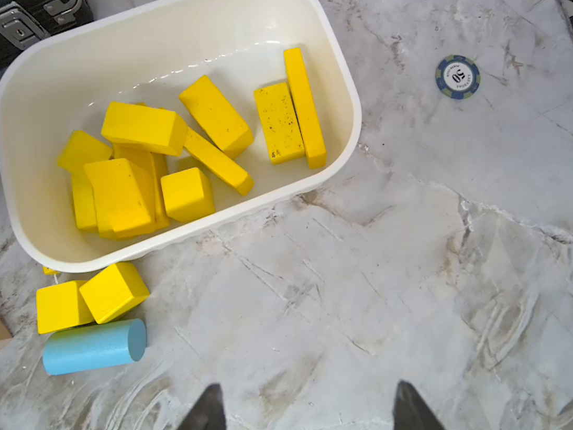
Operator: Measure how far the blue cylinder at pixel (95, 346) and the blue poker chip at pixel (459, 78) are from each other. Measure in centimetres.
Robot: 35.7 cm.
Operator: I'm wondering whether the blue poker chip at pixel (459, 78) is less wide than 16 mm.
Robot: No.
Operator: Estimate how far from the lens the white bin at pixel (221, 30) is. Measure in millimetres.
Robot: 299 mm.
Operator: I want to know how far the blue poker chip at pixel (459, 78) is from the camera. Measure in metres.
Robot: 0.319 m.
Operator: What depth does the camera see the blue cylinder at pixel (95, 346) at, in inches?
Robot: 9.8 in.
